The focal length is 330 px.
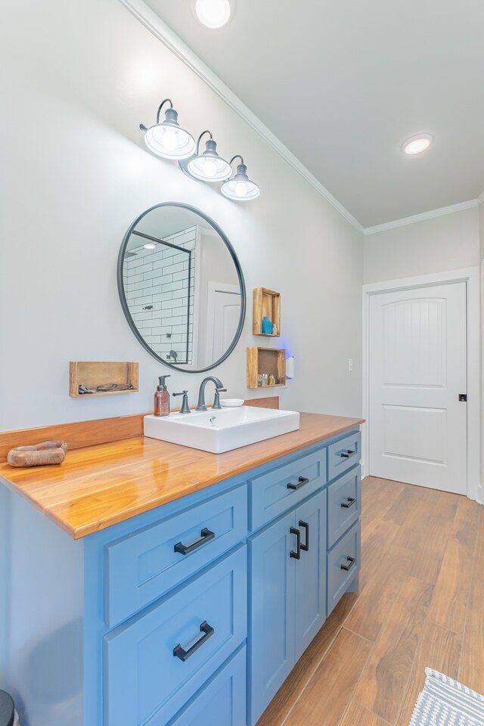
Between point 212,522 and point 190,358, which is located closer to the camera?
point 212,522

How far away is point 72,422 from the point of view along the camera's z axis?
1140 millimetres

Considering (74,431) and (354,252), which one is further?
(354,252)

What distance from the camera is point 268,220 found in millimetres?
2098

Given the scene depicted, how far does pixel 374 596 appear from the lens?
5.69 feet

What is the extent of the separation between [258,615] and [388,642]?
2.78 feet

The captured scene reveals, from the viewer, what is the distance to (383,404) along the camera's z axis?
347 centimetres

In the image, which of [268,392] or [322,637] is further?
[268,392]

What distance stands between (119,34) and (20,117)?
61 centimetres

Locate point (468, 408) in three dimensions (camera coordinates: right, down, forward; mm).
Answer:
(2041, 412, 3004)

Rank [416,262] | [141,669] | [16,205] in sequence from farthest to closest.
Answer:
1. [416,262]
2. [16,205]
3. [141,669]

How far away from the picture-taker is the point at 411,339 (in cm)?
332

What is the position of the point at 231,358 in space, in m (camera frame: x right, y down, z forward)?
(-0.06, -0.02, 1.81)

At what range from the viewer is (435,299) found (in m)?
3.18

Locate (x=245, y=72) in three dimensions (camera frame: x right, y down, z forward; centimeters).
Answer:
(2, -145, 166)

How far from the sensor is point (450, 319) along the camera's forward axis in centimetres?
310

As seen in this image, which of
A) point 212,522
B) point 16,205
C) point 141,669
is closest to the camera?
point 141,669

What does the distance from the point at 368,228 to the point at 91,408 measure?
3.34 meters

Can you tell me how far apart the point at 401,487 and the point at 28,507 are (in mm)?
3281

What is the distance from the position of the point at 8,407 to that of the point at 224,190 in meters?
1.39

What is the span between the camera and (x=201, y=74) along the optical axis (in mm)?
1611

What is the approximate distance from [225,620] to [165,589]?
287 millimetres

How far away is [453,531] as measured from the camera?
239 centimetres
